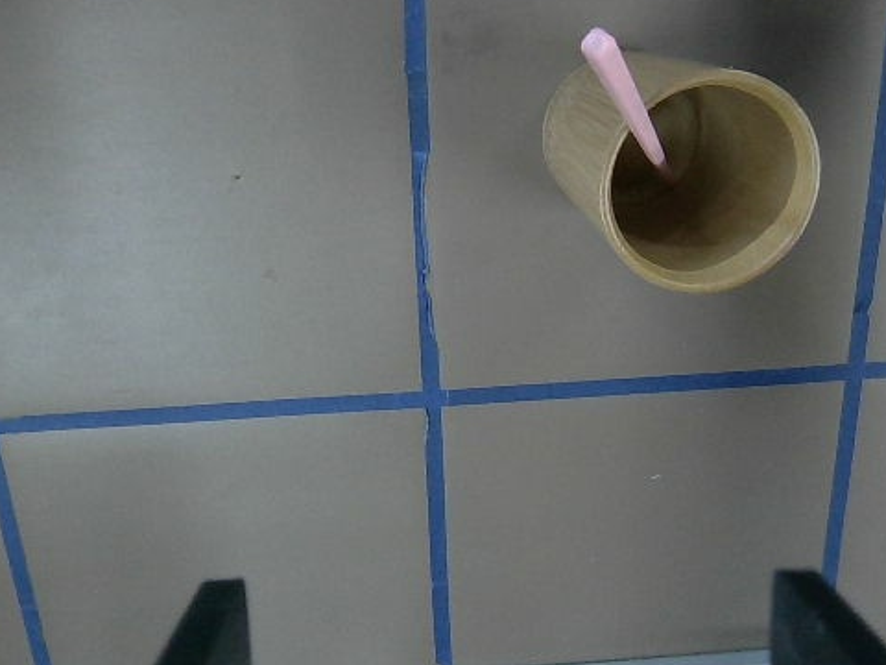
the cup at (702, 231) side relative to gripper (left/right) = right
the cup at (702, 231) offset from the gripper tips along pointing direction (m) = 0.213
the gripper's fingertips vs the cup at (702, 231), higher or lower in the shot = lower
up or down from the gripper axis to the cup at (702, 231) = up
